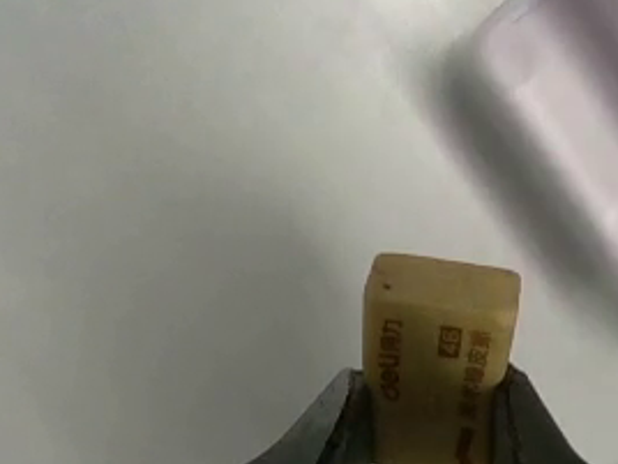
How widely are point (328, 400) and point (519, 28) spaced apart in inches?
6.79

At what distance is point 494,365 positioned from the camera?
136 millimetres

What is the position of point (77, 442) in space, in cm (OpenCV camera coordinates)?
(-7.0, 6.5, 29.2)

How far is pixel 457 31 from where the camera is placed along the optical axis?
0.884ft

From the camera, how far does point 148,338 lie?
11.28 inches

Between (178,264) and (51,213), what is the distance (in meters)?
0.039

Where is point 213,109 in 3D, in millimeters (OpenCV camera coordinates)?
(-27, -35, 276)

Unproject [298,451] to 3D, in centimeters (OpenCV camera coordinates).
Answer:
(-0.1, 2.5, 10.5)

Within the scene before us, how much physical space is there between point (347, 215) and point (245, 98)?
1.78 inches

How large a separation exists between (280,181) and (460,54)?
2.59 inches

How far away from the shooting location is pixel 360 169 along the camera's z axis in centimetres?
27.7

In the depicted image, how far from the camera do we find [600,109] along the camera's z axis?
0.268 metres

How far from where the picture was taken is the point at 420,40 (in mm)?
271

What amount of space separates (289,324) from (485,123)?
86 mm

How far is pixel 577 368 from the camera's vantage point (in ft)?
0.925

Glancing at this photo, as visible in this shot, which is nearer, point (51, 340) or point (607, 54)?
point (607, 54)

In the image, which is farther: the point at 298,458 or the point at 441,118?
the point at 441,118

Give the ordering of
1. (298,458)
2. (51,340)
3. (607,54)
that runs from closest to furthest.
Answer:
(298,458)
(607,54)
(51,340)

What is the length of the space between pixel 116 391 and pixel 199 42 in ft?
0.355

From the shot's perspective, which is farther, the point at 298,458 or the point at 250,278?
the point at 250,278

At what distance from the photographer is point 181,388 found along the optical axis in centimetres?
28.8

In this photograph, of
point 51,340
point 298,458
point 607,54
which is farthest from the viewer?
point 51,340

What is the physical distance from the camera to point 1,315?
0.943ft
